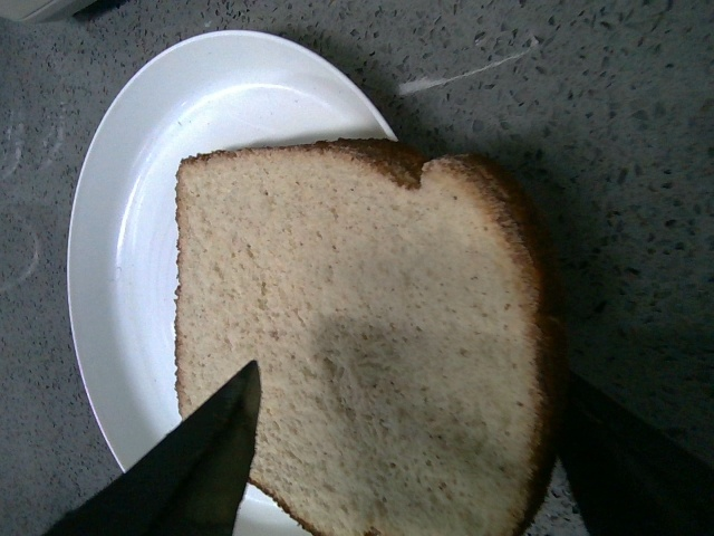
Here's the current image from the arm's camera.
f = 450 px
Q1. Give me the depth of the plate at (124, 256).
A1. It's about 20.6 cm away.

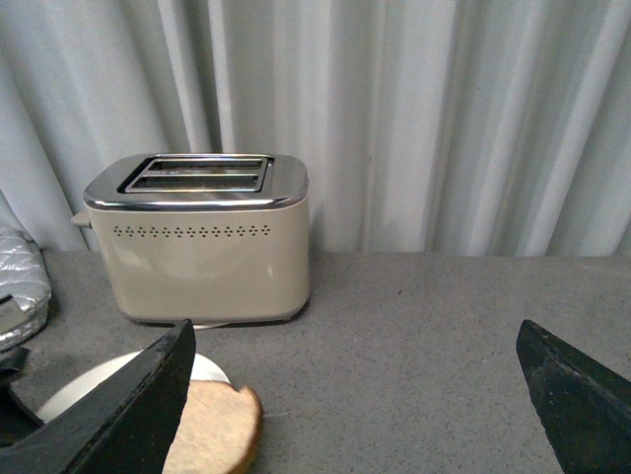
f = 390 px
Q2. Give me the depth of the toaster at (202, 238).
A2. It's about 42.8 cm away.

